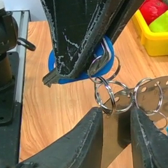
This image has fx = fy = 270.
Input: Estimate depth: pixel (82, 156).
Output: about 84 mm
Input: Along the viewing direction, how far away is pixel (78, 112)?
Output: about 465 mm
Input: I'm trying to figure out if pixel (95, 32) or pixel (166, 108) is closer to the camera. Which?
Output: pixel (95, 32)
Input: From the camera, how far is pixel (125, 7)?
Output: about 122 mm
